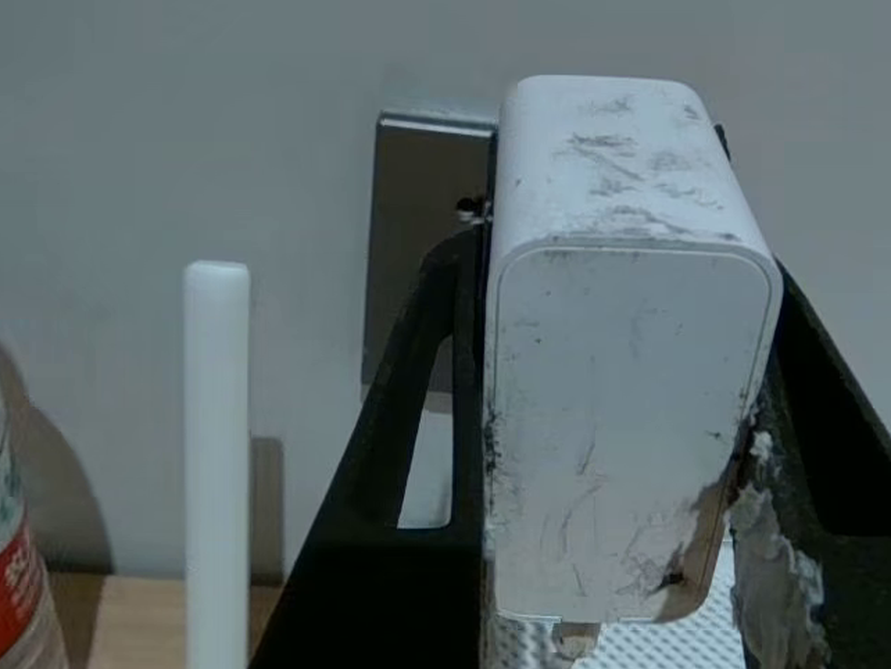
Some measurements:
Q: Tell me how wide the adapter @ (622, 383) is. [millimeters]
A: Maybe 29 mm.
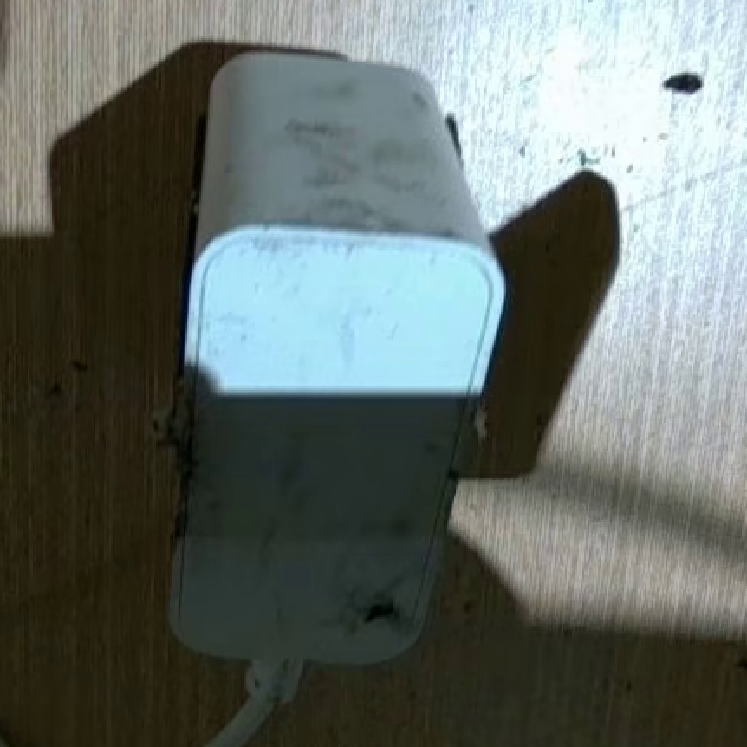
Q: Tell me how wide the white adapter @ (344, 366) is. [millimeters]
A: Maybe 28 mm.
